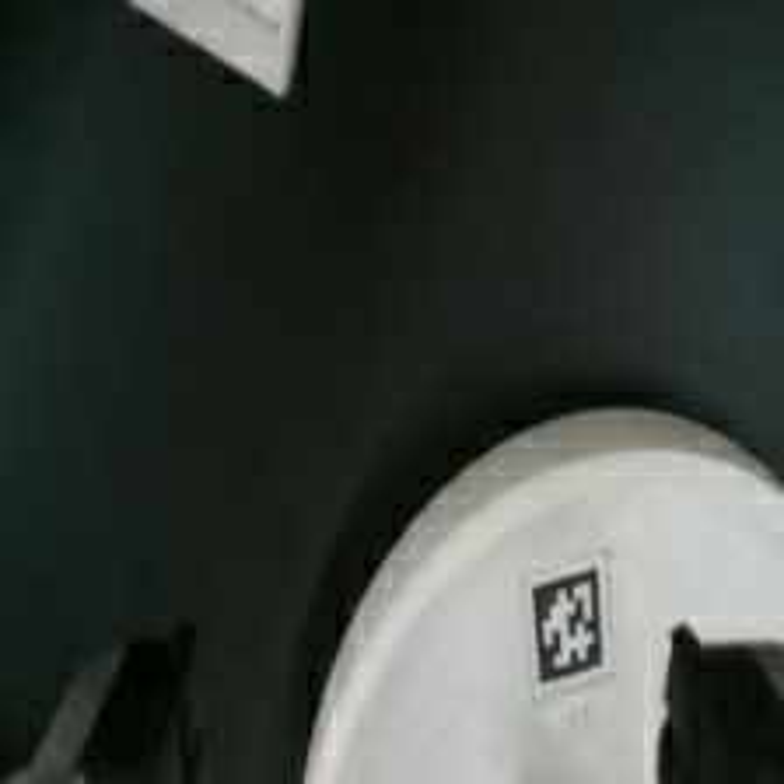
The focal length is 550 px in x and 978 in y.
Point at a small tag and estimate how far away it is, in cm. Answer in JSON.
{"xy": [568, 610], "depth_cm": 17.5}
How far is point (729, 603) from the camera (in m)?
0.176
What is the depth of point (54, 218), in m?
0.153
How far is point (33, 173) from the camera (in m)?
0.150
